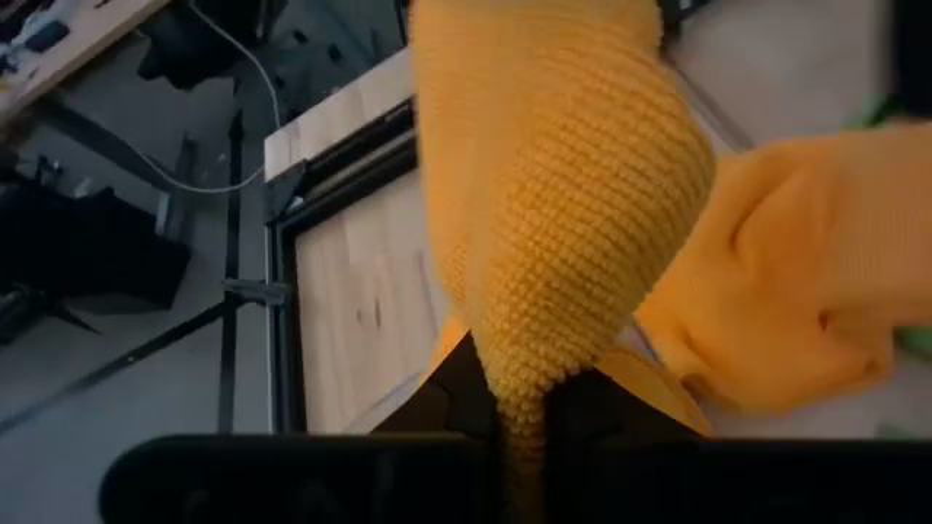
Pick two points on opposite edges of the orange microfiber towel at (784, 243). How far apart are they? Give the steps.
Real span ≈ 15.2 cm
Opposite edges: (784, 143), (784, 408)
Span in pixels = 408 − 143 = 265 px
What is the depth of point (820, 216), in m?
0.25
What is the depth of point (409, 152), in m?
0.45
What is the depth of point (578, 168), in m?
0.07
